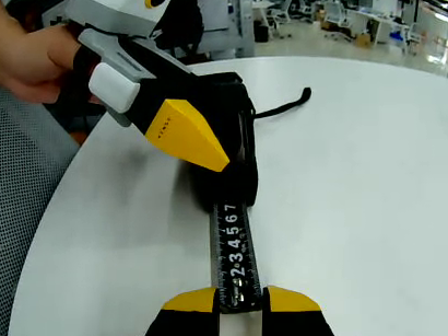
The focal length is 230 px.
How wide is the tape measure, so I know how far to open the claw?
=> A grasp on the tape measure requires a jaw opening of about 2.3 centimeters.
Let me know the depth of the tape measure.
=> From where the picture was taken, the tape measure is about 11.5 centimeters away.
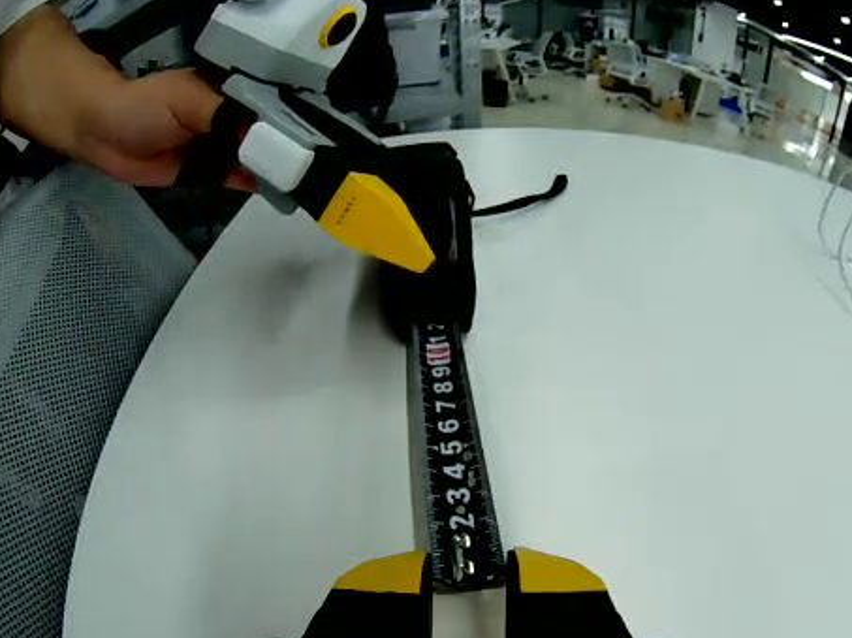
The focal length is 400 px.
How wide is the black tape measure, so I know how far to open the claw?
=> A grasp on the black tape measure requires a jaw opening of about 2.2 centimeters.
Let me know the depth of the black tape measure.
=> From where the picture was taken, the black tape measure is about 11.8 centimeters away.
